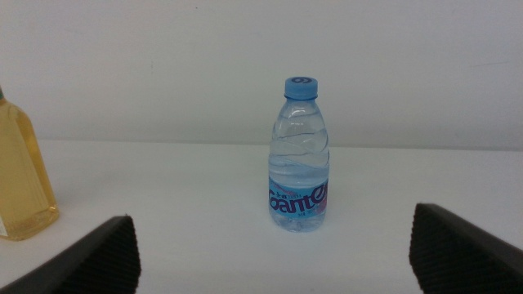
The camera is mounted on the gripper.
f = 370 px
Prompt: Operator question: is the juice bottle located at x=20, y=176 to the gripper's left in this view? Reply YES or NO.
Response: YES

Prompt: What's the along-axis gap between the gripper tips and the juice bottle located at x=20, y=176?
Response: Roughly 24.2cm

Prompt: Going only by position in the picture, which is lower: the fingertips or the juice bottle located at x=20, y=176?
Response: The fingertips

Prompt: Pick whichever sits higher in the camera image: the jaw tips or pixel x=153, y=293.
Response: The jaw tips

